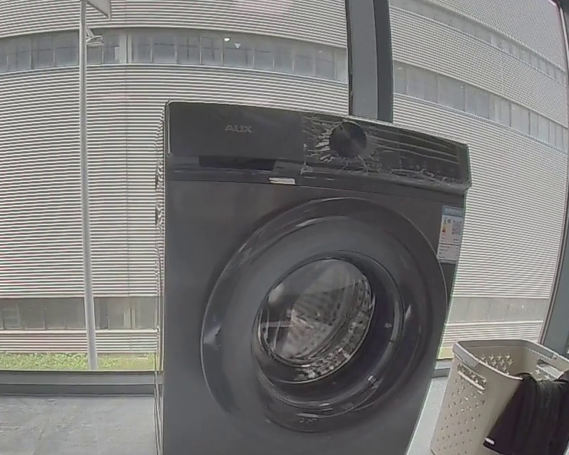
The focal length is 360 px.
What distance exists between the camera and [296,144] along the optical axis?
59.3 cm

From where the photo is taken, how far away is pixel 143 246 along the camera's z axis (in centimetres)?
114.3

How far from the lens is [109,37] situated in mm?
1055

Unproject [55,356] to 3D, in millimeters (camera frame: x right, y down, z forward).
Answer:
(-795, 444, 1045)

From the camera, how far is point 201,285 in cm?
56.2

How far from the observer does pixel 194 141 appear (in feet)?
1.75

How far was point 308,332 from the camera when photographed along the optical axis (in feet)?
2.37

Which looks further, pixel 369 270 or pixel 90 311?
pixel 90 311

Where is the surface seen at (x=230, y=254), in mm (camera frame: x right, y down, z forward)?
(-84, 42, 576)

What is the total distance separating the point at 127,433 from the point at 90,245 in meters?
0.63

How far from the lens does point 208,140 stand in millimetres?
541

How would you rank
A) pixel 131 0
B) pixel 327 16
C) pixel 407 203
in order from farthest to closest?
1. pixel 327 16
2. pixel 131 0
3. pixel 407 203

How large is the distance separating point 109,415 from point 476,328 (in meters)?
1.71

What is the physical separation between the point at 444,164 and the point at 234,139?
40.2 centimetres

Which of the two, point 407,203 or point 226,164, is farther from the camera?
point 407,203

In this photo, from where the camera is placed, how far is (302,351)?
28.49 inches

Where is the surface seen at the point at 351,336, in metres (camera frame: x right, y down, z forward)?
(0.146, 0.216, 0.753)

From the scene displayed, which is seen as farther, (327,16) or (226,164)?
(327,16)

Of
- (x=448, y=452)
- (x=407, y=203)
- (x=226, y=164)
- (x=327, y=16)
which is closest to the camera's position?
(x=226, y=164)

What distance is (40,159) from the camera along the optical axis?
1.00m

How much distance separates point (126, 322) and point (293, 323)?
716 mm

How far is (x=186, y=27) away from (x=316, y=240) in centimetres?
93.8

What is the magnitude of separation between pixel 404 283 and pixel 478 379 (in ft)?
1.53
